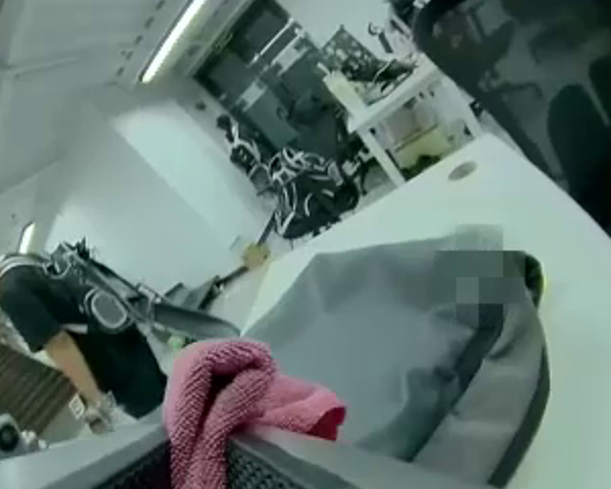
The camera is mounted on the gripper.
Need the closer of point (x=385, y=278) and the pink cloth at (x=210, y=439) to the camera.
pink cloth at (x=210, y=439)
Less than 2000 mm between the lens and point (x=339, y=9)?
No.
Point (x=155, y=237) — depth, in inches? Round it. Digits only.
145
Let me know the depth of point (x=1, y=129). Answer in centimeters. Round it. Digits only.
169
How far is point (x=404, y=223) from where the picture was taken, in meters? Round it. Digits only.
0.60
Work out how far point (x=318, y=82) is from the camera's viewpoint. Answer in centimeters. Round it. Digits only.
484
